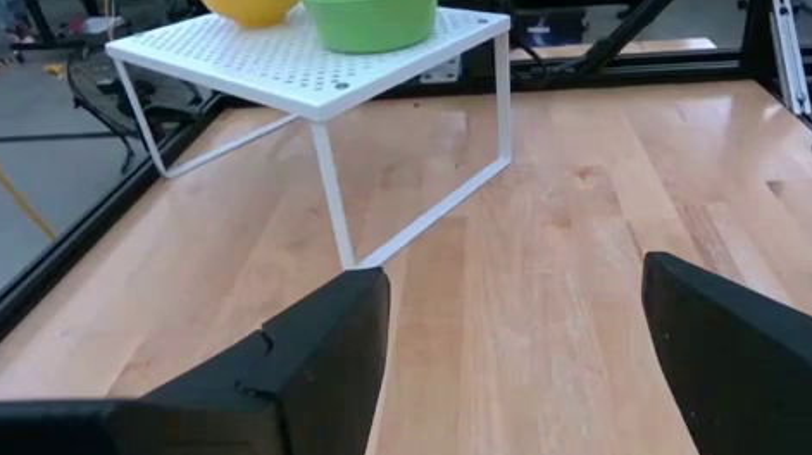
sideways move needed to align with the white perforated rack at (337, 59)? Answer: Left 10.9 cm
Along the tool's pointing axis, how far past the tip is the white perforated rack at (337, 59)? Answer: Roughly 35.4 cm
